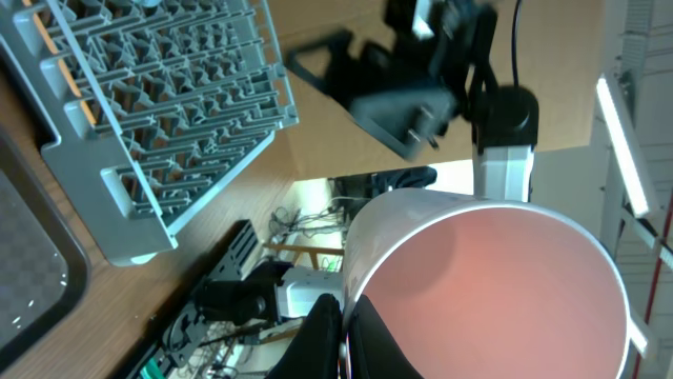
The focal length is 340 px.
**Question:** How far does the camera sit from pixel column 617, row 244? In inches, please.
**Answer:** 133.5

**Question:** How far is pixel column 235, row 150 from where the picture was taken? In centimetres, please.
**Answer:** 64.6

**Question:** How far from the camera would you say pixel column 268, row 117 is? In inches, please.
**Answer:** 30.0

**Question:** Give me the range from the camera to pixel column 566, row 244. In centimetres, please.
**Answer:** 10.1

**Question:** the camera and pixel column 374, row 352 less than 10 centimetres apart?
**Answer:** Yes.

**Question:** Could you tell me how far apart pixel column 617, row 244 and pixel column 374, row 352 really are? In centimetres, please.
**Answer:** 437.2

